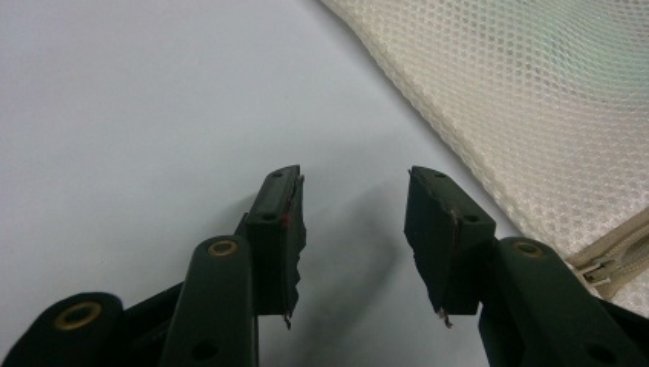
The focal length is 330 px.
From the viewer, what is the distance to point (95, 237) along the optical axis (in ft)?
0.373

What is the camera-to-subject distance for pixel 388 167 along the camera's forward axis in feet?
0.430

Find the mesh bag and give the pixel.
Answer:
[536, 100]

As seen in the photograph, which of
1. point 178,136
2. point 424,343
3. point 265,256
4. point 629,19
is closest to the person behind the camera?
point 265,256

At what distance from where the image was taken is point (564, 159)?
0.134 meters

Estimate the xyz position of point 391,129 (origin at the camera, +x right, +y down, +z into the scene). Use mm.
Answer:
(28, -23, 139)

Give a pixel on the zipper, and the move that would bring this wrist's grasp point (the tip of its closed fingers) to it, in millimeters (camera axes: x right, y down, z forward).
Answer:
(613, 260), offset (92, 20, 3)

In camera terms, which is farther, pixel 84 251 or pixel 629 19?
pixel 629 19

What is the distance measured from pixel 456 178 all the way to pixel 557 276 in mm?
73

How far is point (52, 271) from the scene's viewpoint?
108 mm

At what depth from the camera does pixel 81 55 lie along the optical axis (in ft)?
0.487

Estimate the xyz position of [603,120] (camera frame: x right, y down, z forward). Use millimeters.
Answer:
(123, -28, 145)

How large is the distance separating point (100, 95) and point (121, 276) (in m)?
0.080

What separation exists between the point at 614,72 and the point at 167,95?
20.6 cm

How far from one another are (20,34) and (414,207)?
0.191 meters

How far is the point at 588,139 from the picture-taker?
140 mm

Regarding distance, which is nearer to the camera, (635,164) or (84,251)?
(84,251)

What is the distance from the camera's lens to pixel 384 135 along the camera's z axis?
13.7 centimetres

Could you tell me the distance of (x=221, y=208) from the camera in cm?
12.0
